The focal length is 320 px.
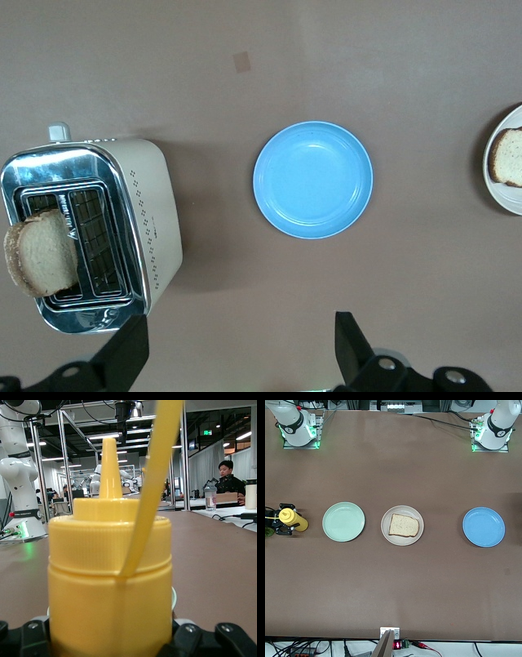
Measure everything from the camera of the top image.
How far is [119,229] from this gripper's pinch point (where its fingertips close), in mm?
278

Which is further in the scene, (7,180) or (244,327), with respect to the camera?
(244,327)

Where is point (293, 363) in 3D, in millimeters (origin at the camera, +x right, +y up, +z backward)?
(61, -326, -628)

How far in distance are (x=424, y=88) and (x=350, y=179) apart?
0.187m

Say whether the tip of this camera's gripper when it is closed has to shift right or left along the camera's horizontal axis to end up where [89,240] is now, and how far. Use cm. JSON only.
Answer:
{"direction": "left", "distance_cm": 21.1}

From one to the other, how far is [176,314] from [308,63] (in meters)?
0.513

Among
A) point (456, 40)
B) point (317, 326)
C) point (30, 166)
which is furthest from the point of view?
point (317, 326)

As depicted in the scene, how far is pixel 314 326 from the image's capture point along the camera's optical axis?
2.000 ft

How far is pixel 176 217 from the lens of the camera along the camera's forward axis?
1.782 feet

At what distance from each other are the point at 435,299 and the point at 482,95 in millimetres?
369

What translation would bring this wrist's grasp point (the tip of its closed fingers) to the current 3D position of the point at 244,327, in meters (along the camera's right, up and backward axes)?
(-0.027, -0.187, -0.449)

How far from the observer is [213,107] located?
1.724ft

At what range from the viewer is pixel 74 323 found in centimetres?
41.5

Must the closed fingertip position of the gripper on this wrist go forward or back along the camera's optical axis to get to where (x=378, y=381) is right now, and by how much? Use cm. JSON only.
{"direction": "back", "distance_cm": 6.9}

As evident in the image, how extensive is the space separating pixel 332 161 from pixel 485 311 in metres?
0.415

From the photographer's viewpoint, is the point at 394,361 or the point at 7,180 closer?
the point at 394,361

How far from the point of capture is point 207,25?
19.62 inches

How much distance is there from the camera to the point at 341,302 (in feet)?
1.957

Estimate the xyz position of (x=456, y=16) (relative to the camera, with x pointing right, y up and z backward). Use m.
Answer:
(0.300, 0.286, -0.488)

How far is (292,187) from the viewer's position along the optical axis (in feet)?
1.785

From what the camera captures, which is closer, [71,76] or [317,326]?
[71,76]

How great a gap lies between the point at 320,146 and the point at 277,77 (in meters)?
0.134

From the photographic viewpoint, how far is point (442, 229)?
0.562 meters

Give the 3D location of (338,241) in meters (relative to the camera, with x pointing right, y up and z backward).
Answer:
(0.134, -0.075, -0.571)

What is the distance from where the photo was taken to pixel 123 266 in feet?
1.301

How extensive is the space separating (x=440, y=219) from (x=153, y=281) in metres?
0.486

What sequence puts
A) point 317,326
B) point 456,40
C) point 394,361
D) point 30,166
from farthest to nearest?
point 317,326 → point 456,40 → point 30,166 → point 394,361
